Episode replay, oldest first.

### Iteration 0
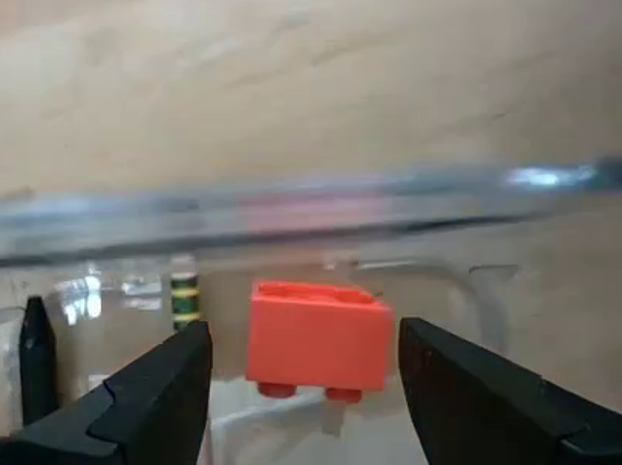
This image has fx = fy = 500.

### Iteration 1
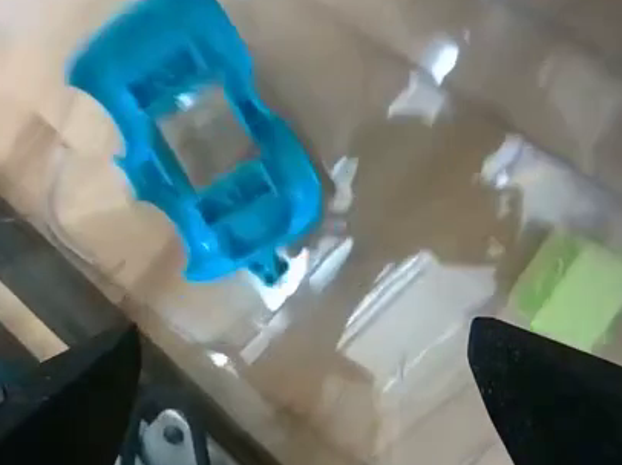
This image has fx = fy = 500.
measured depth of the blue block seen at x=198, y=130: 20.8 cm
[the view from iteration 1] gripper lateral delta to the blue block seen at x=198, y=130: 3.8 cm to the left
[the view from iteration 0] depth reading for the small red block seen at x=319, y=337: 10.9 cm
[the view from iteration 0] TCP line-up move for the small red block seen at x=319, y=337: 0.2 cm to the right and 0.1 cm up
